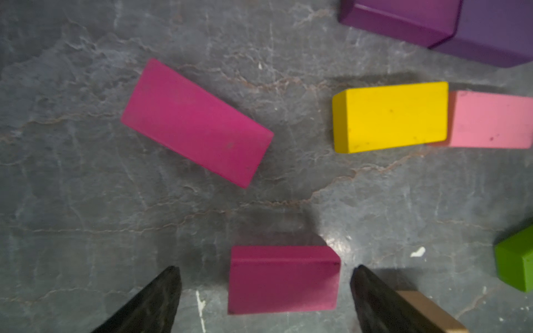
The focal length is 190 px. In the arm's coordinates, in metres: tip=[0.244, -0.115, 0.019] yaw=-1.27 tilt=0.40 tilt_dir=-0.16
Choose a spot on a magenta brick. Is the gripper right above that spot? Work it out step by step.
Magenta brick: pixel (284, 280)
Spot straight below the gripper: (264, 273)
Gap right in the picture ~ 0.011 m
Gap up in the picture ~ -0.005 m
Picture right, in the arm's axes = (cos(yaw), sin(yaw)) = (cos(-1.27), sin(-1.27)) = (0.296, -0.955)
Picture up, in the arm's axes = (-sin(yaw), cos(yaw)) = (0.955, 0.296)
Move = gap right * picture right + gap up * picture up = 0.011 * (0.296, -0.955) + (-0.005) * (0.955, 0.296) = (-0.002, -0.012) m
Goal = tip + move = (0.244, -0.115) + (-0.002, -0.012) = (0.242, -0.127) m
Distance to move = sqrt((-0.002)**2 + (-0.012)**2) = 0.012 m
Lined up (within 0.02 m)? 0.012 < 0.02, so yes
